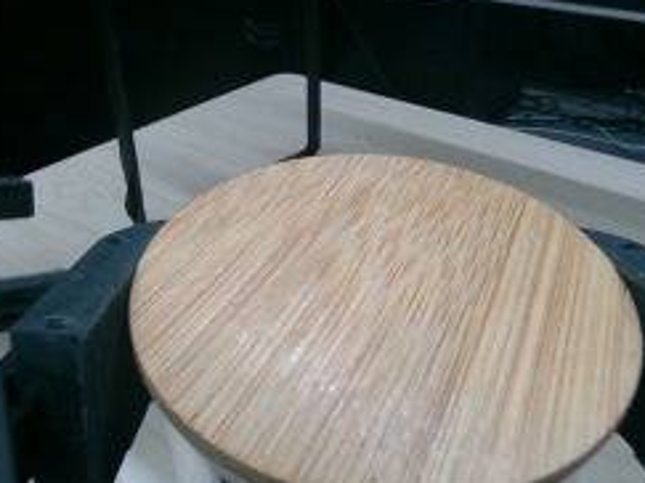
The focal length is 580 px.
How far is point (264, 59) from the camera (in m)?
1.804
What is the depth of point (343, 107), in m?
0.652
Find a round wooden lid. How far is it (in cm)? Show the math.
Location: (386, 319)
Edge pixels: (134, 338), (641, 338)
Size in the image = 641 - 134 = 507 px
True size: about 5.6 cm
Depth = focal length * true size / size in the image = 580 * 5.6 / 507 = 6.4 cm
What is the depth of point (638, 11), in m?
0.168
